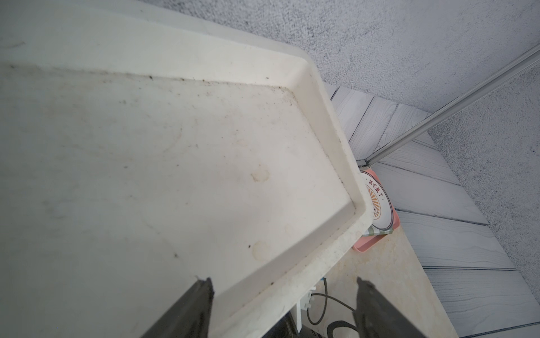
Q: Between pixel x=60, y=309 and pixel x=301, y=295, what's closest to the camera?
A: pixel x=60, y=309
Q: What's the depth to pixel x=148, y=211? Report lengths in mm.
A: Approximately 106 mm.
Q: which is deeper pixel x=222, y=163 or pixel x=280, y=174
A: Pixel x=280, y=174 is deeper.
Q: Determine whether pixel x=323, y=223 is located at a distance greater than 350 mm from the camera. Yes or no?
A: no
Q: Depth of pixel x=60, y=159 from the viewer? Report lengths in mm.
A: Maybe 92 mm.
